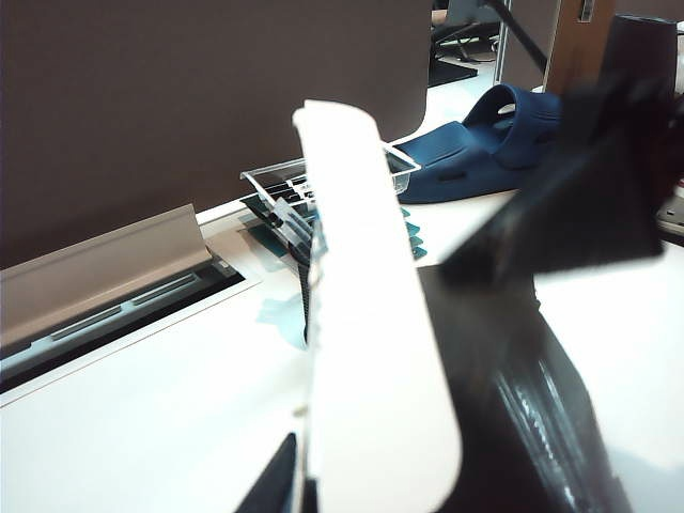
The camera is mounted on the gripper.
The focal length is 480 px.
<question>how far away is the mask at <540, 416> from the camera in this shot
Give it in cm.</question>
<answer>It's about 16.9 cm away.</answer>
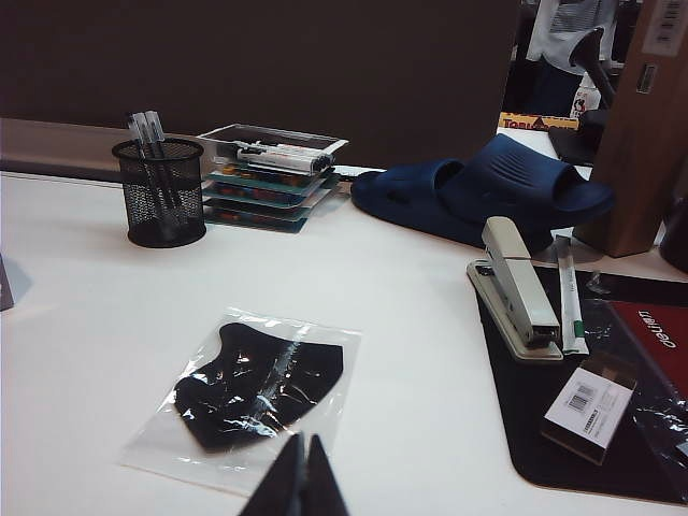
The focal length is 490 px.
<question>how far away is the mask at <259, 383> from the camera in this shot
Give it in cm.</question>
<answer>It's about 34.8 cm away.</answer>
